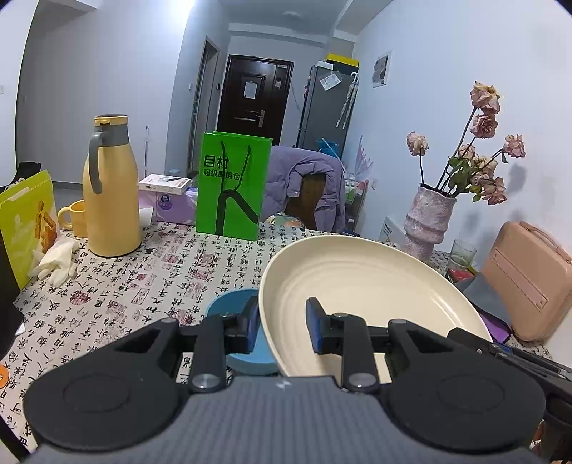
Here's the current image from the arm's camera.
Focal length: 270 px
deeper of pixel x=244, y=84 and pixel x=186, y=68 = pixel x=244, y=84
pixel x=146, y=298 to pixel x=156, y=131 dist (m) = 2.73
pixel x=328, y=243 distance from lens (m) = 0.22
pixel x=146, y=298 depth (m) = 0.45
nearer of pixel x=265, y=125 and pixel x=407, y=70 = pixel x=407, y=70
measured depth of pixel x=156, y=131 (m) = 2.57
